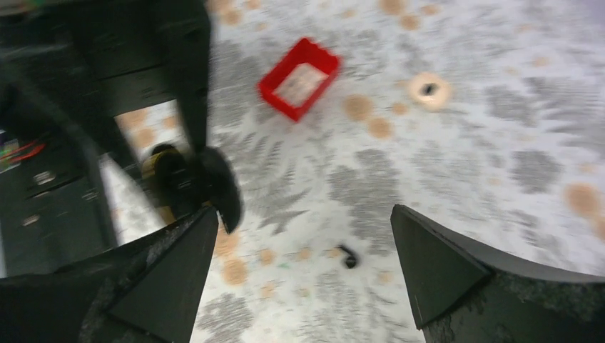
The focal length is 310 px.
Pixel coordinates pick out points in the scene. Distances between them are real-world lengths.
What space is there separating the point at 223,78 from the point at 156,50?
0.982ft

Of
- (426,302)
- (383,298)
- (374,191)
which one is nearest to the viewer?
(426,302)

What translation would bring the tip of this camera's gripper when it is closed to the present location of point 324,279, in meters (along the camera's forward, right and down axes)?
(0.196, 0.023, 0.098)

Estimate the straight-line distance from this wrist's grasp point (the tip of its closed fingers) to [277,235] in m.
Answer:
0.222

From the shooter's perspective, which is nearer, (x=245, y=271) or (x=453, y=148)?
(x=245, y=271)

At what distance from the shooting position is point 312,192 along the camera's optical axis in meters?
0.376

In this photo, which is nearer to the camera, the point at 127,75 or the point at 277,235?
the point at 127,75

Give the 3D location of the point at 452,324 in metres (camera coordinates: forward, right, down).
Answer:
(0.089, 0.043, 0.043)

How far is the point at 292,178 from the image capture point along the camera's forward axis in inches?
15.07

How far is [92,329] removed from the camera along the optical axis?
0.064m

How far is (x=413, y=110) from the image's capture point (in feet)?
1.323

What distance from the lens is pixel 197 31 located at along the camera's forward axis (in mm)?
124

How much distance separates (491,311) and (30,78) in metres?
0.157

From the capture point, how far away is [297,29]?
1.479ft

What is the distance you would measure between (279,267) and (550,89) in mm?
420

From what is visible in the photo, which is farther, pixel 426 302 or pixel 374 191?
pixel 374 191

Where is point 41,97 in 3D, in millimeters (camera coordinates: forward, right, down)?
(114, -99, -29)

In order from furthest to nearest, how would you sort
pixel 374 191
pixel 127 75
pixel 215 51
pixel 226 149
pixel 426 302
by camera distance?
pixel 215 51 → pixel 226 149 → pixel 374 191 → pixel 127 75 → pixel 426 302

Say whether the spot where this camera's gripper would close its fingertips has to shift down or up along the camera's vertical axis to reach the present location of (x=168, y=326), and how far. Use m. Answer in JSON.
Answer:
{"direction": "down", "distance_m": 0.030}

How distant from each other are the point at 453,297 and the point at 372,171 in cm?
29.9

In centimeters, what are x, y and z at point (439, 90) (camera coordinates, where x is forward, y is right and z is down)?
(38.5, 16.9, -10.6)

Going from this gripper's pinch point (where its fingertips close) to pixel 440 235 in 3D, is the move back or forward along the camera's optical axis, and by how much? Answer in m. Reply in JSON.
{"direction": "back", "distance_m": 0.049}

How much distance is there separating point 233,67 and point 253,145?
125 mm

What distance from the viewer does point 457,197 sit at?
1.203 ft

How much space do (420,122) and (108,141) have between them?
35.5 cm

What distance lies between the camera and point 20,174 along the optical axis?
390 millimetres

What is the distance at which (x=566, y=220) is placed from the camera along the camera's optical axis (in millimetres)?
354
